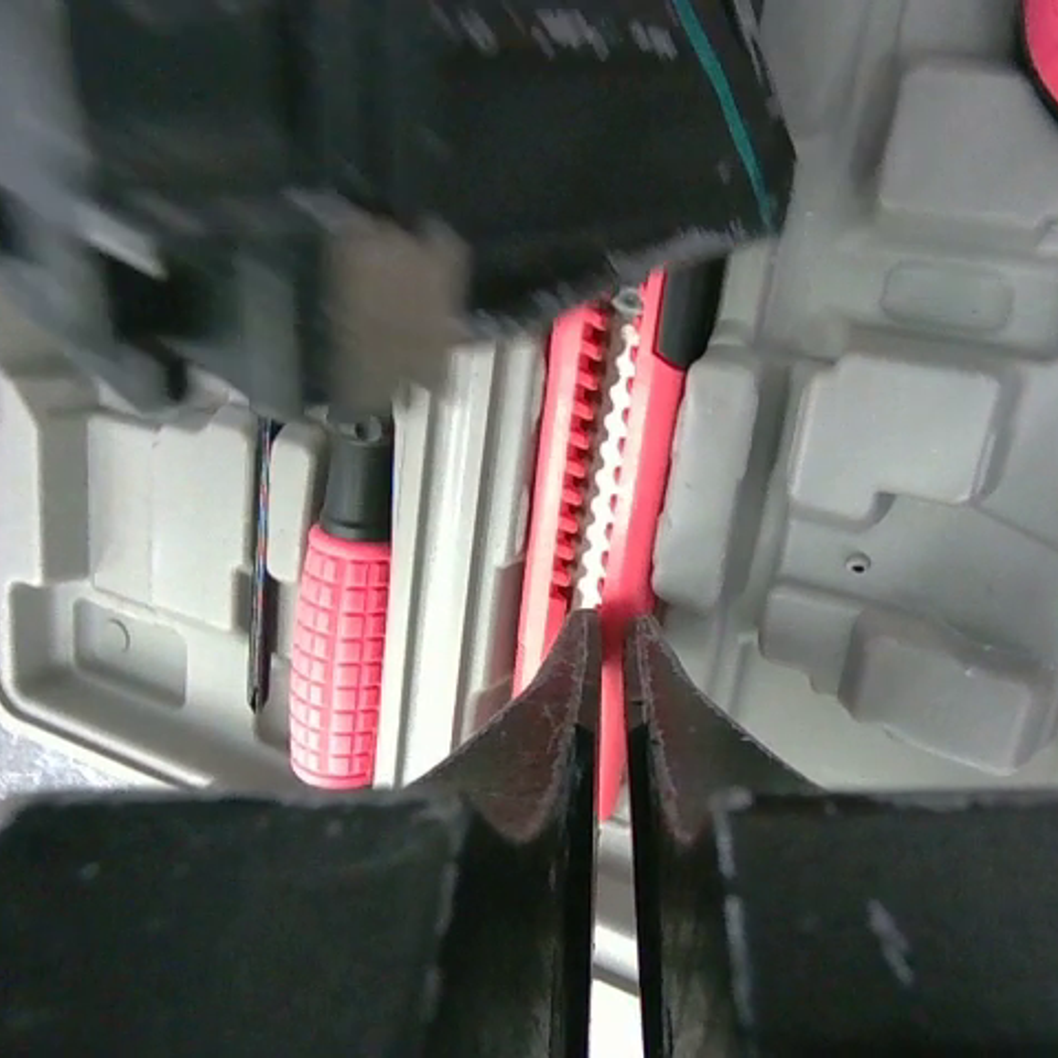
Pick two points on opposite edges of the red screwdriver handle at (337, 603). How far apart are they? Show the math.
Physical span ≈ 1.8 cm
Opposite edges: (296, 600), (386, 607)
Span in the image = sqrt((386 - 296)^2 + (607 - 600)^2) = 90 px
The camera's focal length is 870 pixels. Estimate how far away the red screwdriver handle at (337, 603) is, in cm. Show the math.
Distance from the camera = focal length * physical span / span in the image = 870 * 1.8 / 90 = 17.4 cm
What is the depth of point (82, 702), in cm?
21.4
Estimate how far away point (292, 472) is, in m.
0.17
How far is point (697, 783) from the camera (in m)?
0.08
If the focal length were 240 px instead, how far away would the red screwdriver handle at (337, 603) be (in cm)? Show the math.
Distance from the camera = focal length * physical span / span in the image = 240 * 1.8 / 90 = 4.8 cm
